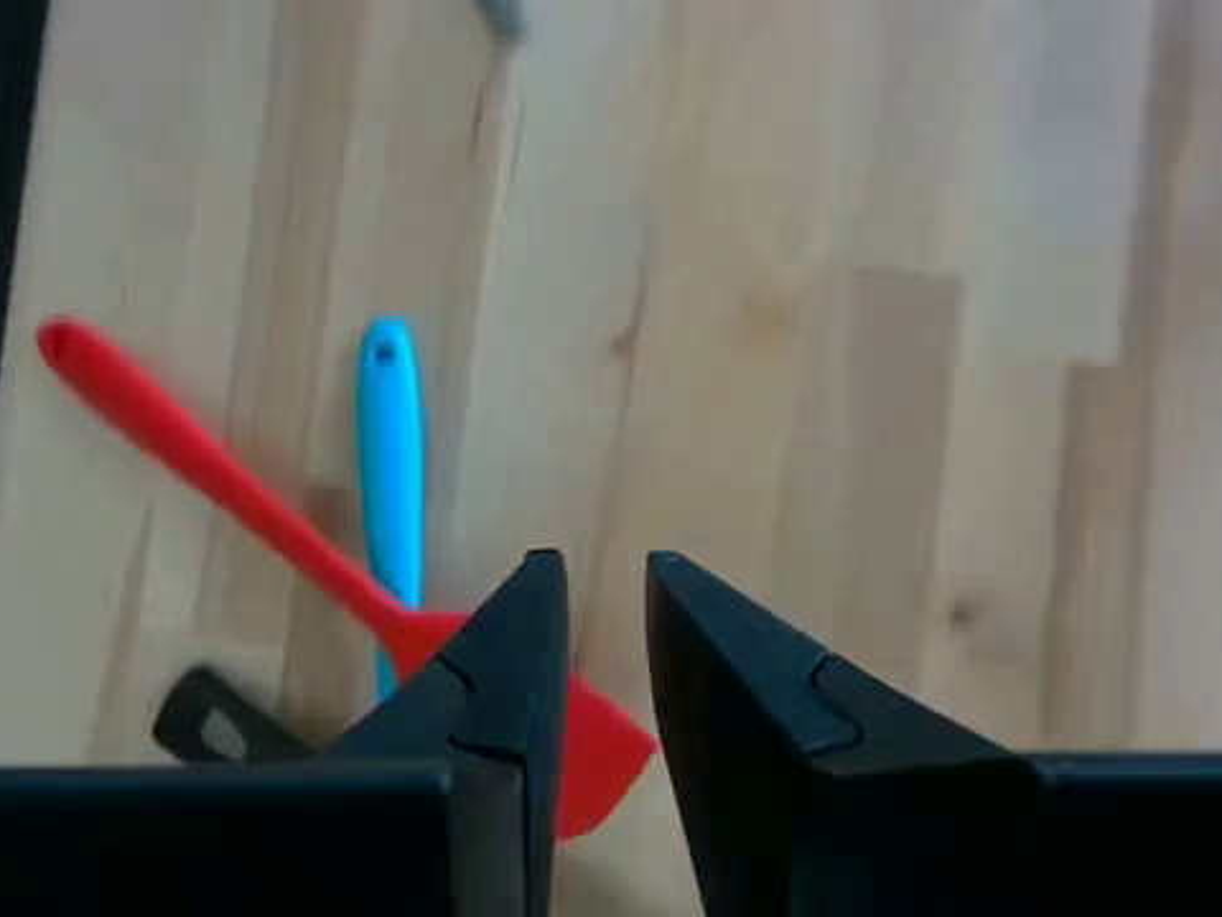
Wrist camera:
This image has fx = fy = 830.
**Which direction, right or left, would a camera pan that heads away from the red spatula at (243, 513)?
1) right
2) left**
1

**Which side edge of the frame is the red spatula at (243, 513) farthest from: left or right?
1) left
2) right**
2

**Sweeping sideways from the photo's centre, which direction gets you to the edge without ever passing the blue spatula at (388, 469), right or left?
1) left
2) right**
2

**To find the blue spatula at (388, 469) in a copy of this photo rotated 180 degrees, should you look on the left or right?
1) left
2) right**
2

